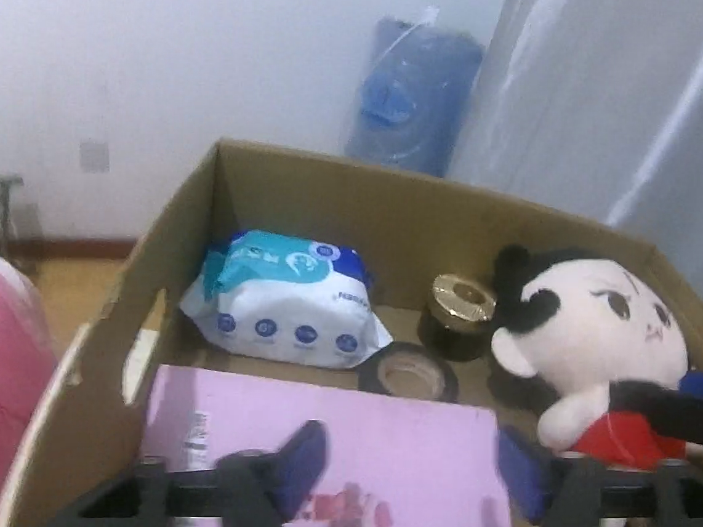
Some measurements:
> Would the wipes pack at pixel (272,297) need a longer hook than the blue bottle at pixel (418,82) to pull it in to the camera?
no
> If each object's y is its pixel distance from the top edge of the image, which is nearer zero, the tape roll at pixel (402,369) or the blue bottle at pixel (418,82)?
the blue bottle
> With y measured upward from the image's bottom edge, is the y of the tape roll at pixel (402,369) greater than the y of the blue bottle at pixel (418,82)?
no
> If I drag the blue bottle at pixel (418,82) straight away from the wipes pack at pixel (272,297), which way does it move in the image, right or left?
right
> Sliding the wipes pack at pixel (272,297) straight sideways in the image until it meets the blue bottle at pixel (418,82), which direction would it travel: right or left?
right
